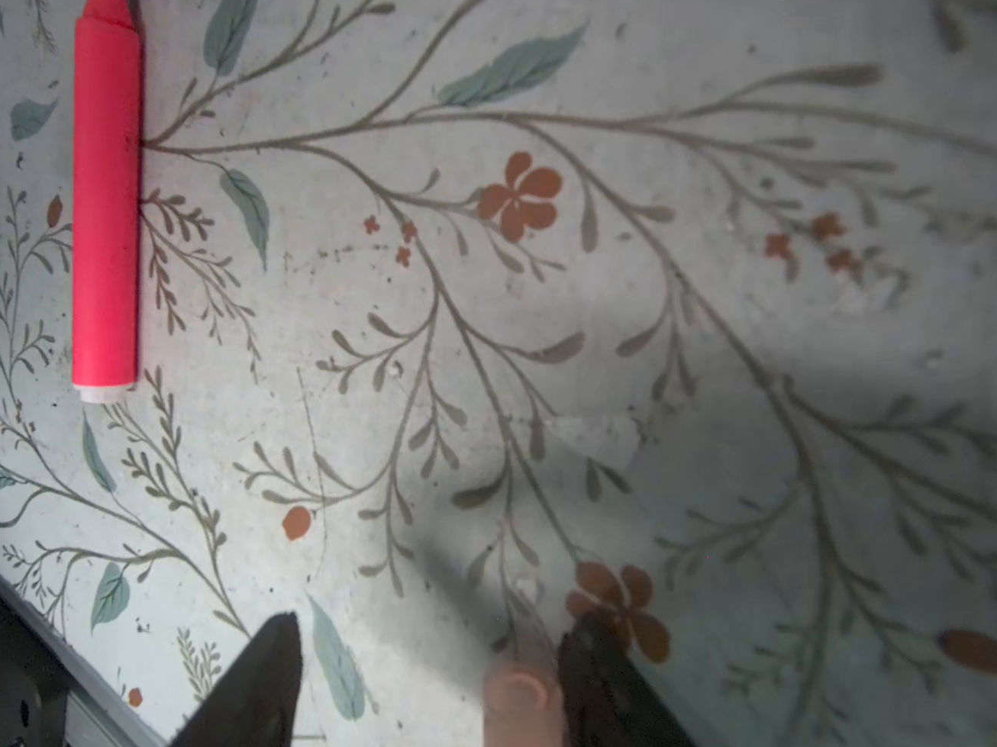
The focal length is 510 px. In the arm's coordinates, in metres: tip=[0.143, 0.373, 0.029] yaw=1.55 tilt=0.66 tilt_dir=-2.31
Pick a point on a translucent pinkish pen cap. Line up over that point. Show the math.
Translucent pinkish pen cap: at (524, 730)
Going straight down, the gripper lands at: (468, 601)
Error right in the image ≈ 0.013 m
Error up in the image ≈ -0.019 m
Image right, in the arm's axes = (cos(yaw), sin(yaw)) = (cos(1.55), sin(1.55)) = (0.021, 1.000)
Image up, in the arm's axes = (-sin(yaw), cos(yaw)) = (-1.000, 0.021)
Move = error right × image right + error up × image up = 0.013 × (0.021, 1.000) + (-0.019) × (-1.000, 0.021) = (0.019, 0.013) m
New position = tip + move = (0.143, 0.373) + (0.019, 0.013) = (0.162, 0.386) m
Length of the move = √(0.019² + 0.013²) = 0.023 m
Lined up before the move (within 0.02 m)? 0.023 ≥ 0.02, so no
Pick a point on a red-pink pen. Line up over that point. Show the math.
Red-pink pen: at (106, 207)
Going straight down, the gripper lands at: (468, 601)
Error right in the image ≈ -0.105 m
Error up in the image ≈ 0.085 m
Image right, in the arm's axes = (cos(yaw), sin(yaw)) = (cos(1.55), sin(1.55)) = (0.021, 1.000)
Image up, in the arm's axes = (-sin(yaw), cos(yaw)) = (-1.000, 0.021)
Move = error right × image right + error up × image up = -0.105 × (0.021, 1.000) + 0.085 × (-1.000, 0.021) = (-0.087, -0.103) m
New position = tip + move = (0.143, 0.373) + (-0.087, -0.103) = (0.056, 0.270) m
Length of the move = √((-0.087)² + (-0.103)²) = 0.135 m
Lined up before the move (within 0.02 m)? 0.135 ≥ 0.02, so no
